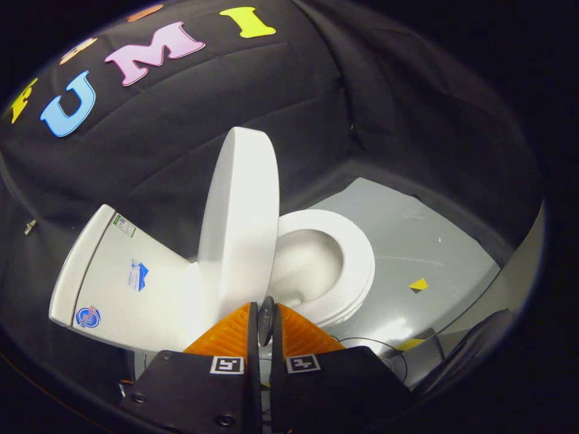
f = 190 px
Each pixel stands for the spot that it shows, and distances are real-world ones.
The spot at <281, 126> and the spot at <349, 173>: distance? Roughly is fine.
61 cm
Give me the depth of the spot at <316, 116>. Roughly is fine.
86 cm
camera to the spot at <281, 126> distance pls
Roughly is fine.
82 cm
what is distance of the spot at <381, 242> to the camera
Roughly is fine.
83 cm
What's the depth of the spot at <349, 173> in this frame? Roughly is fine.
122 cm
